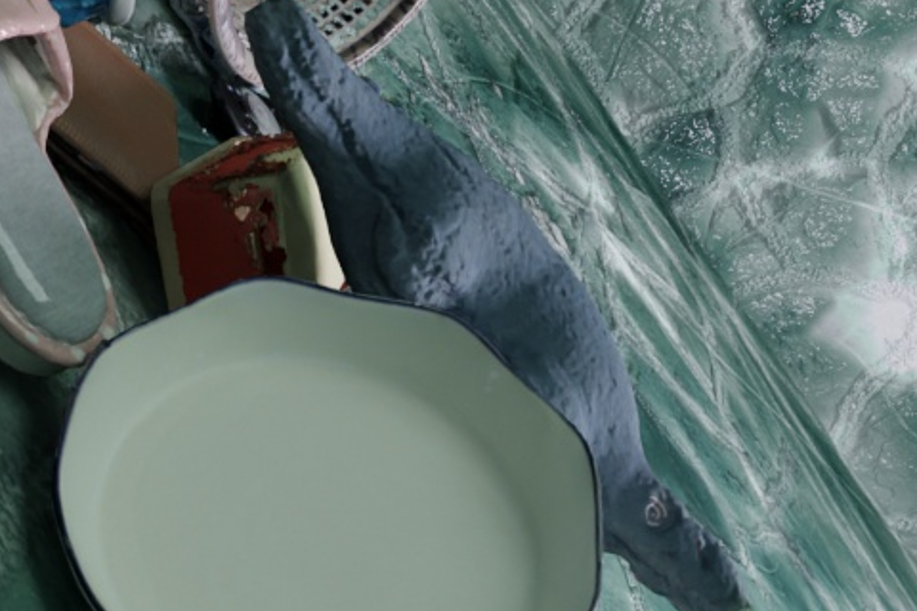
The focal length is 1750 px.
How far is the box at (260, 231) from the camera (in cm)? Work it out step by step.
Edge pixels: (154, 236), (323, 208)
Actual size ≈ 8.5 cm
Apparent size = sqrt((323 - 154)^2 + (236 - 208)^2) = 171 px
Depth = focal length * actual size / apparent size = 1750 * 8.5 / 171 = 87.0 cm
